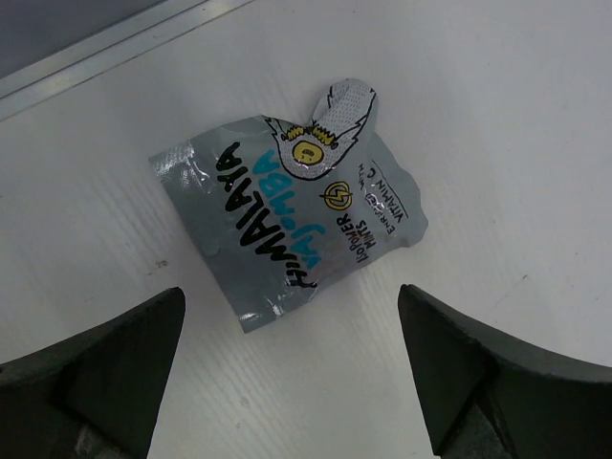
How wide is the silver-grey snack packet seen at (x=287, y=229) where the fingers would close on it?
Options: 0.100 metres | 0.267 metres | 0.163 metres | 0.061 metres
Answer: 0.100 metres
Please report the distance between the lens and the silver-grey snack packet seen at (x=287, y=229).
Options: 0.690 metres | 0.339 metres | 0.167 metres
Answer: 0.167 metres
